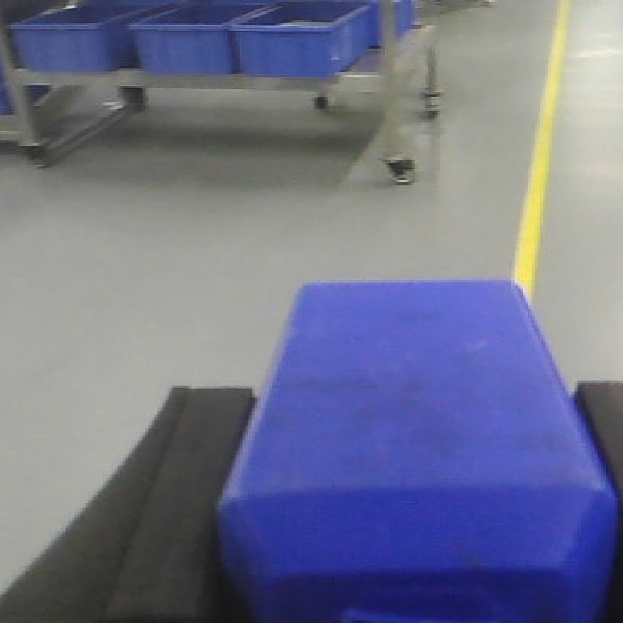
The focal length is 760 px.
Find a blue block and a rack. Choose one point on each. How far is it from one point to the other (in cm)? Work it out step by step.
Blue block: pixel (417, 480), depth ≈ 8.1 cm
Rack: pixel (386, 68), depth ≈ 243.0 cm
Difference across the image ≈ 54.7 cm
Depth difference = 243.0 − 8.1 = 234.9 cm
Total distance = √(difference across the image² + depth difference²) = √(54.7² + 234.9²) = 241.2 cm
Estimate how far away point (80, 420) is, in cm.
162.3
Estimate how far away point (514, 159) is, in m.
2.74
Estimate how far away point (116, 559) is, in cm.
7.6
